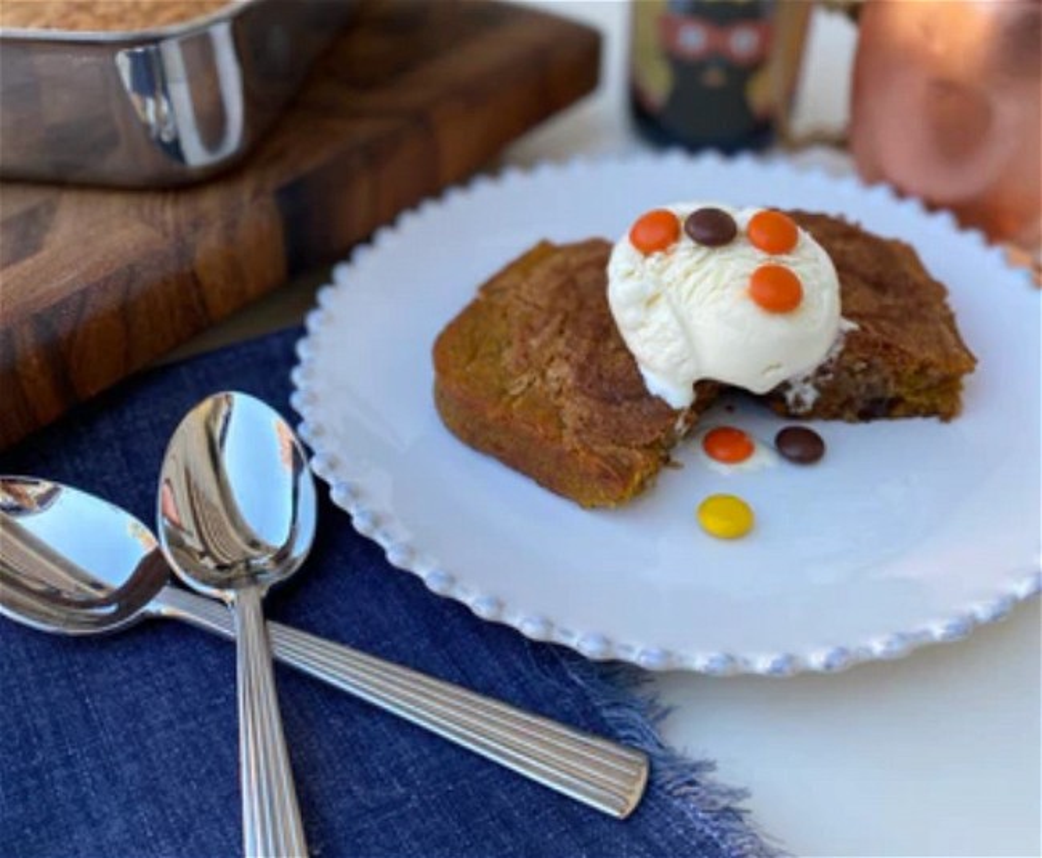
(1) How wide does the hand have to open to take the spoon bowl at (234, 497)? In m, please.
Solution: 0.037 m
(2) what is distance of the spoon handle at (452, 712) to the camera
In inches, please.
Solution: 16.7 in
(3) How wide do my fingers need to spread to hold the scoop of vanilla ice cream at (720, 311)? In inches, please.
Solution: 2.2 in
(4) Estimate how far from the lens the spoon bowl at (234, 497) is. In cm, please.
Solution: 46.5 cm
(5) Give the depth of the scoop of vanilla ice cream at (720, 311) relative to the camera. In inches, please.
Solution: 18.7 in
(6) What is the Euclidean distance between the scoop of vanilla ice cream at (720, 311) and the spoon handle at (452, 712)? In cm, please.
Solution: 12.0 cm
